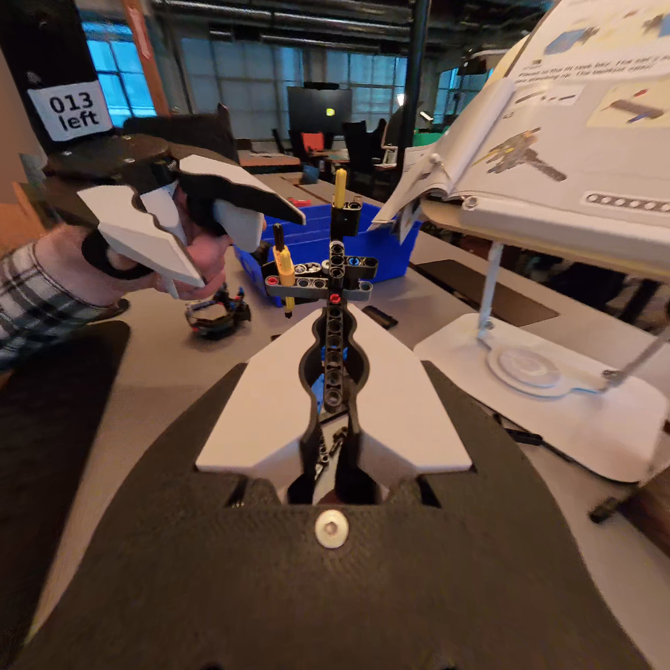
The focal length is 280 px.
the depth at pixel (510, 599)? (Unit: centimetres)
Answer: 4cm
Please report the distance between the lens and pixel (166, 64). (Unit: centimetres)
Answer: 472cm
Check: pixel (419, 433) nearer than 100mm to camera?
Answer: yep
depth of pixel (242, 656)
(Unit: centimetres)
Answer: 4cm
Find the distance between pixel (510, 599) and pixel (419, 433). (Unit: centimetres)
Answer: 3cm
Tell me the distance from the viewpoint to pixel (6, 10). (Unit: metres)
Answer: 0.13m
